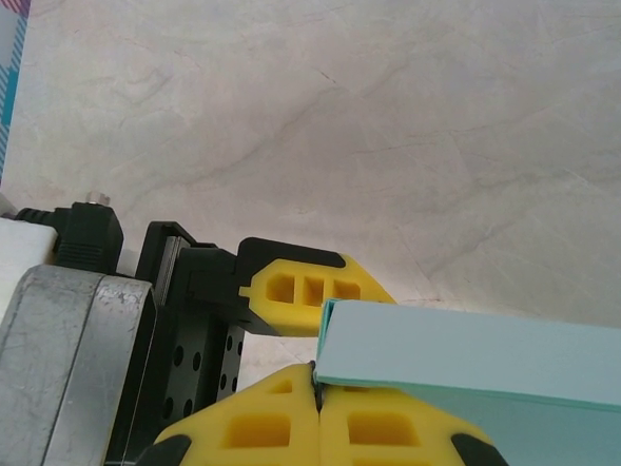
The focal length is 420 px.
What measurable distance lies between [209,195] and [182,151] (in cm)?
6.2

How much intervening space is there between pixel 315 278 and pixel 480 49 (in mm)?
229

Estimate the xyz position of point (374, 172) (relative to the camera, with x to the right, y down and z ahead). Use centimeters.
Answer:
(4.9, -4.6, 31.3)

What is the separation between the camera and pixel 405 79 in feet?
1.01

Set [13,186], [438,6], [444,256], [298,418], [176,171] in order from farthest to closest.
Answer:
[13,186] > [176,171] > [438,6] > [444,256] > [298,418]

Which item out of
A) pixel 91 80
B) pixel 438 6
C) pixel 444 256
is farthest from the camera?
pixel 91 80

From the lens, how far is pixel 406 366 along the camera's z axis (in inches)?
3.77

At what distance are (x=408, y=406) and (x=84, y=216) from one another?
0.07m

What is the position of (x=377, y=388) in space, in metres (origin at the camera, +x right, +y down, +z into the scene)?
(0.013, 0.029, 0.078)

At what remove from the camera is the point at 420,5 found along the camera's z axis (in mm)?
310

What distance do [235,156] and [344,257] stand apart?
256 mm

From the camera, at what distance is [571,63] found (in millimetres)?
256

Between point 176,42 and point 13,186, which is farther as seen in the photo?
point 13,186

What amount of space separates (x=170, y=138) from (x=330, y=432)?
0.41 meters

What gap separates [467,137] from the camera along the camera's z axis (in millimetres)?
282

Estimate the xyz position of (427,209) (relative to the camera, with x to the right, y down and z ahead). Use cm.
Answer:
(8.2, -1.7, 29.0)

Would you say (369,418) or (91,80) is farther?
(91,80)

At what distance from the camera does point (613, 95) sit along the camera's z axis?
0.24 metres

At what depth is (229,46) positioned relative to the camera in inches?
15.77

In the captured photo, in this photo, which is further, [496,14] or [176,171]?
[176,171]

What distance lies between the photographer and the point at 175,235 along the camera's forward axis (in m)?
0.16

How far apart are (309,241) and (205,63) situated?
0.725 feet

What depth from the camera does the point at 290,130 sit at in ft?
1.16
